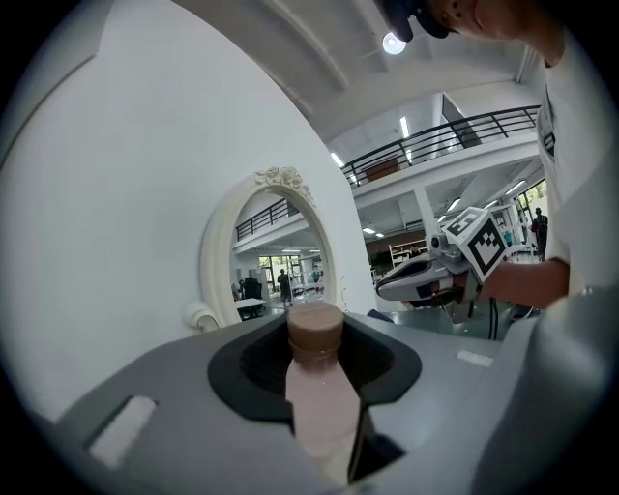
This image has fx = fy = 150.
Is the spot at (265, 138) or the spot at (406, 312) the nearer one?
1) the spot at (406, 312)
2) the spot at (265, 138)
2
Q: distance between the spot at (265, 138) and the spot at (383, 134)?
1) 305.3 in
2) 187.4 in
2
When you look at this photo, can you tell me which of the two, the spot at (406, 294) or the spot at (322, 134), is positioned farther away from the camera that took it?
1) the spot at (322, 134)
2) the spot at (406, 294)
1
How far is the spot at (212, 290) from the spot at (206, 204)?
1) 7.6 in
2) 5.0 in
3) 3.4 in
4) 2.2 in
1
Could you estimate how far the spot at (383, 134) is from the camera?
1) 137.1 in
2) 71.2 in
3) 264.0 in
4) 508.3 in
1
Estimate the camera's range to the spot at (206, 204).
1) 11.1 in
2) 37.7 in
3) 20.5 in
1
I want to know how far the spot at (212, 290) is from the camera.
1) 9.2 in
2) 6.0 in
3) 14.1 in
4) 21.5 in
1
